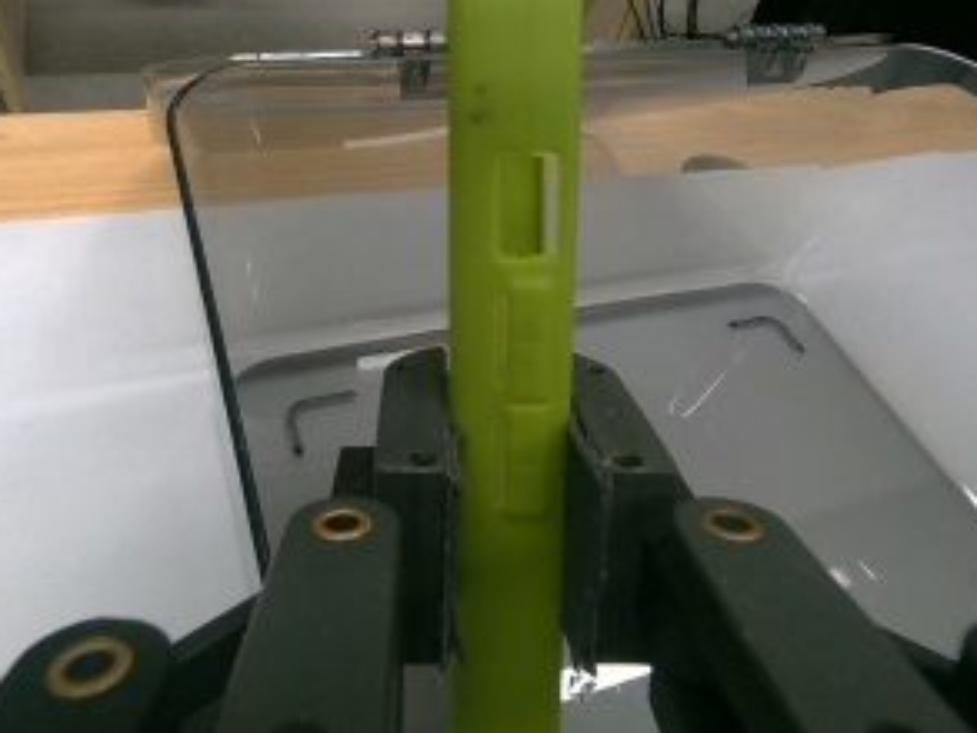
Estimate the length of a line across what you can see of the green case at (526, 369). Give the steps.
True size ~ 1.5 cm
Opposite edges: (451, 369), (571, 369)
Size in the image = 571 - 451 = 120 px
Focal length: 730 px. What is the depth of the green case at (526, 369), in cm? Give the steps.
Depth = focal length * true size / size in the image = 730 * 1.5 / 120 = 9.1 cm
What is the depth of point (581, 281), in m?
0.28
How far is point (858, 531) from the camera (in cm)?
21.9
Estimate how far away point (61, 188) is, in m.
0.29
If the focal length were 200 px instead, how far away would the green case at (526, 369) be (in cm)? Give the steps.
Depth = focal length * true size / size in the image = 200 * 1.5 / 120 = 2.5 cm
